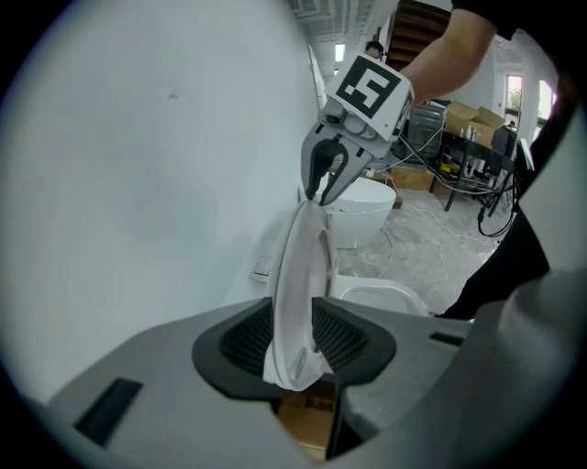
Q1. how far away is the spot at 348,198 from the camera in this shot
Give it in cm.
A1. 76.5

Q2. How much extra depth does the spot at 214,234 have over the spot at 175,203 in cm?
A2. 9.5

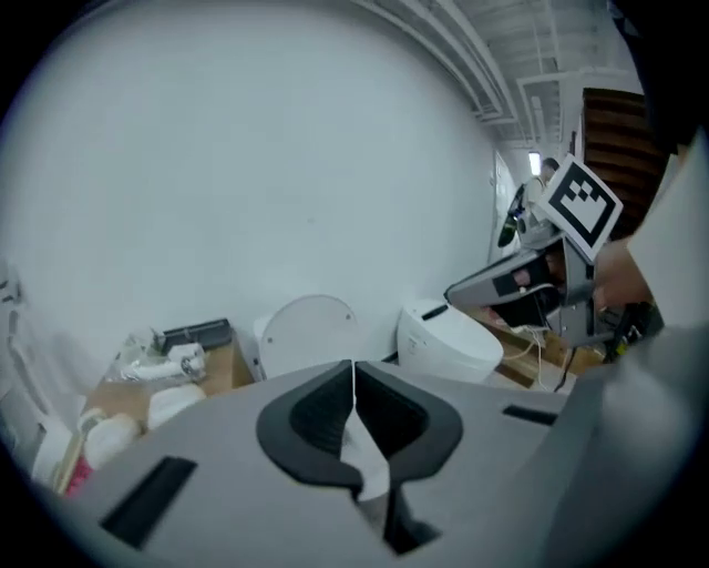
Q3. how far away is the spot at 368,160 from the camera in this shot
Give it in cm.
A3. 73.6

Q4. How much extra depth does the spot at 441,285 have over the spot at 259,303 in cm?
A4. 80.8

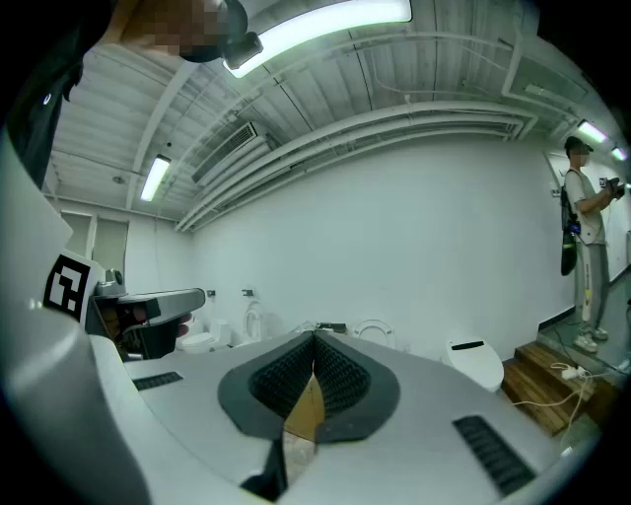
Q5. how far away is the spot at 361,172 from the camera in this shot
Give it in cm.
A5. 154.9

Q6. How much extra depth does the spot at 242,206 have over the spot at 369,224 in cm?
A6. 89.2

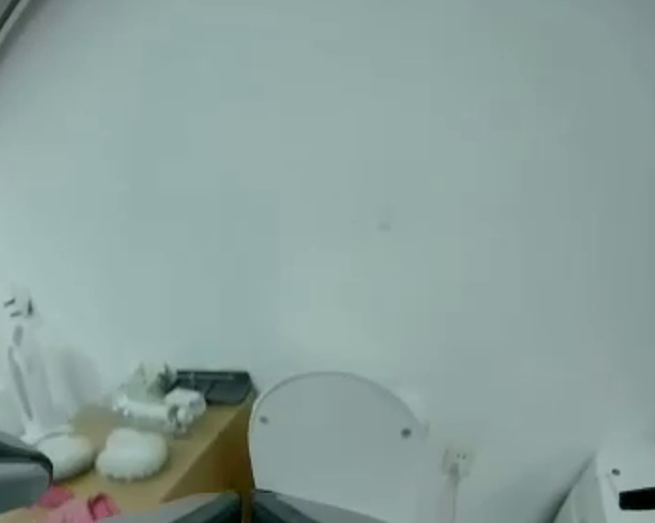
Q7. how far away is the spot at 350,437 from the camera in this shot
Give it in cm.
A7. 46.4

